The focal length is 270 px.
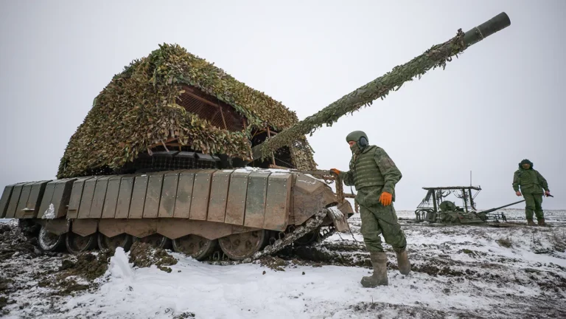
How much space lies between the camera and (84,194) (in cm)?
684

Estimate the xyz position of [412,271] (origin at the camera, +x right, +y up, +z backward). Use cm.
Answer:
(192, -166, -399)

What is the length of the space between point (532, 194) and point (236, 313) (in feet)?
33.1

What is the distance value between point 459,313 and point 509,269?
2185 mm

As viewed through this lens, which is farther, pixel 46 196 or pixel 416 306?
pixel 46 196

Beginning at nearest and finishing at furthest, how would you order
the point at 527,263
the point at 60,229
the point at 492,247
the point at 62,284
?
1. the point at 62,284
2. the point at 527,263
3. the point at 492,247
4. the point at 60,229

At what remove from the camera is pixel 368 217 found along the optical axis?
3.63 meters

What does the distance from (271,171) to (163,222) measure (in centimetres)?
263

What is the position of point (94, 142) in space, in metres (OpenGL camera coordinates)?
(-5.41, 0.48, -7.70)

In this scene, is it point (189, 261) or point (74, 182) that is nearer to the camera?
point (189, 261)

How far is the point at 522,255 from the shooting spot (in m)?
4.92

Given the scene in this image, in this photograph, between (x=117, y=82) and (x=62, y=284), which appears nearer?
(x=62, y=284)

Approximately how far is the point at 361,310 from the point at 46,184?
931cm

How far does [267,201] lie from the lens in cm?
466

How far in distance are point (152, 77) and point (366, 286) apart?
6400 millimetres

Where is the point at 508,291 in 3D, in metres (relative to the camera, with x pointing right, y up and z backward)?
(2.66, -1.55, -3.16)

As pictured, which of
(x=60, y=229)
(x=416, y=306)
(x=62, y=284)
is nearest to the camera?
(x=416, y=306)

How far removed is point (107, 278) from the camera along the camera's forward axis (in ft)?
12.0

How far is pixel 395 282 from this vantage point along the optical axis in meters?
3.41

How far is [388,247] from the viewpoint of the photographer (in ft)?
20.0

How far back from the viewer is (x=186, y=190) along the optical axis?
5387mm

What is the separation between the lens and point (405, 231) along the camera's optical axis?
862cm

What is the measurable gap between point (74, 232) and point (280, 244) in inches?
232
